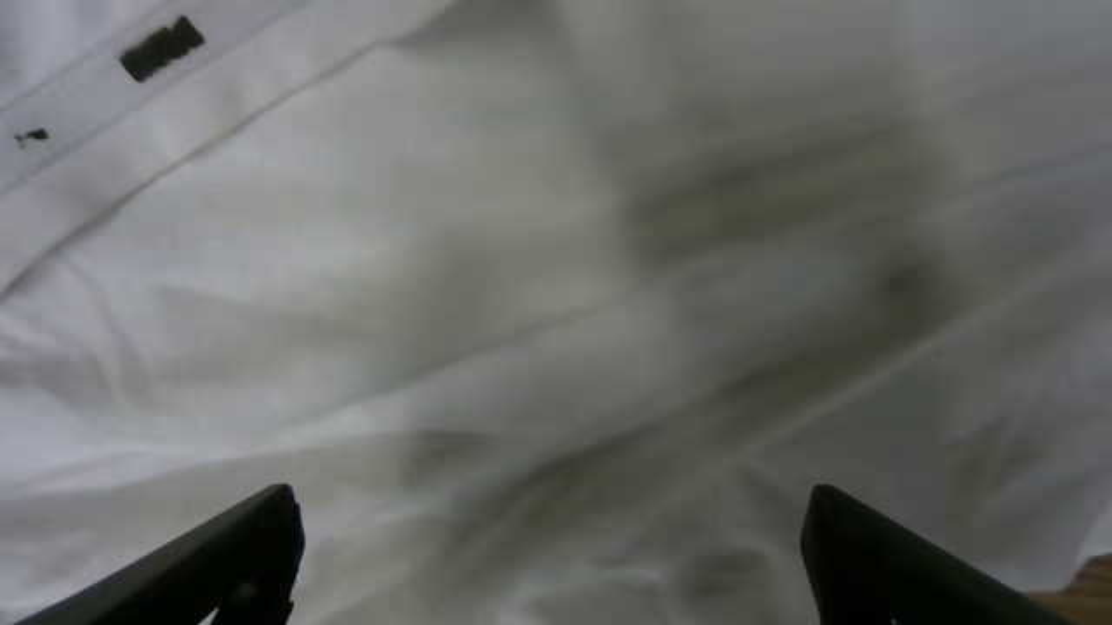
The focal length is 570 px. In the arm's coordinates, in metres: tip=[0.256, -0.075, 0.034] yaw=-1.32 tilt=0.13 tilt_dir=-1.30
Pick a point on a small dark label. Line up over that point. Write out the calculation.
Small dark label: at (171, 42)
Spot straight below the gripper: (527, 362)
Offset right in the image ≈ -0.062 m
Offset up in the image ≈ 0.072 m
Image right, in the arm's axes = (cos(yaw), sin(yaw)) = (cos(-1.32), sin(-1.32)) = (0.248, -0.969)
Image up, in the arm's axes = (-sin(yaw), cos(yaw)) = (0.969, 0.248)
Move = offset right × image right + offset up × image up = -0.062 × (0.248, -0.969) + 0.072 × (0.969, 0.248) = (0.054, 0.078) m
New position = tip + move = (0.256, -0.075) + (0.054, 0.078) = (0.310, 0.003) m
Distance to move = √(0.054² + 0.078²) = 0.095 m
Lined up before moving (within 0.02 m)? 0.095 ≥ 0.02, so no
